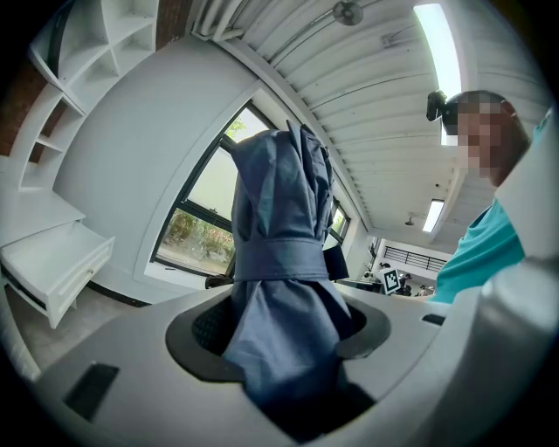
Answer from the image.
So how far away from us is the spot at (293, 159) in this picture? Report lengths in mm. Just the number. 98
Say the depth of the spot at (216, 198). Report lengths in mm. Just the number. 1501
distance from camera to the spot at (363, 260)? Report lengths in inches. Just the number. 152
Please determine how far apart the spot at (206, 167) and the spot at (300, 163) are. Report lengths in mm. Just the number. 1615
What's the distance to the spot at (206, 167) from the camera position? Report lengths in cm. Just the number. 134
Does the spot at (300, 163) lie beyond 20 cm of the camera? No.
